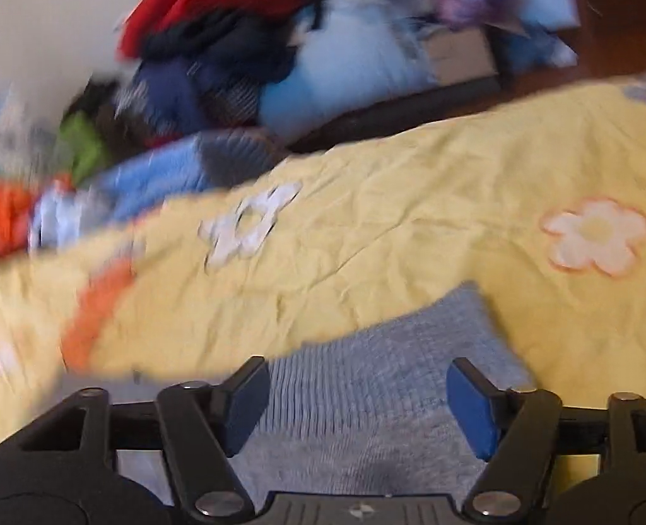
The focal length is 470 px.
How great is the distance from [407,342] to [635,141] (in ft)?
0.693

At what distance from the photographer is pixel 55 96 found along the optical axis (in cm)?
229.5

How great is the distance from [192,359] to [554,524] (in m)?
0.297

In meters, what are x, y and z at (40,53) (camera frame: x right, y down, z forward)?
(-1.695, -1.216, 2.218)

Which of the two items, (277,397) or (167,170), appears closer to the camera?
(277,397)

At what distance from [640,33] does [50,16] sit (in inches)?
119.23

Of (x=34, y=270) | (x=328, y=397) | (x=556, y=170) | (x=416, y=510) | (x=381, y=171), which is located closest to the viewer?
(x=416, y=510)

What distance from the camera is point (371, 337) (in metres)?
0.253

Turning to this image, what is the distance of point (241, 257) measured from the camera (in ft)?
1.233

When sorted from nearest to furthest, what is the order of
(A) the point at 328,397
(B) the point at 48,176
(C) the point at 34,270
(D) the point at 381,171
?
(A) the point at 328,397
(D) the point at 381,171
(C) the point at 34,270
(B) the point at 48,176

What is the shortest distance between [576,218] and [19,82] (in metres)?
2.817

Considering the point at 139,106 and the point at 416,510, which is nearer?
the point at 416,510

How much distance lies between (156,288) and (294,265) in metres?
0.154

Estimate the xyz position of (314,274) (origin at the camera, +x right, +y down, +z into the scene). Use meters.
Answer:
(-0.006, 0.008, 0.319)

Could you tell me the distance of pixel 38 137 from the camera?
194.3 cm

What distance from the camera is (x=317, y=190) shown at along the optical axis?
38.8 centimetres

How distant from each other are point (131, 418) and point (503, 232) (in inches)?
9.32

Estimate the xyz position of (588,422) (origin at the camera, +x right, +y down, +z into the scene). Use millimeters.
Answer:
(51, 31, 77)

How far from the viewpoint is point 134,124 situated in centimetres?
232.0

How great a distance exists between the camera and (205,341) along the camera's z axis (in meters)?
0.326

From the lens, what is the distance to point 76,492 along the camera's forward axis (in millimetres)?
56

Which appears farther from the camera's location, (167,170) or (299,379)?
(167,170)

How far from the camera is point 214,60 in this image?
52.10 inches
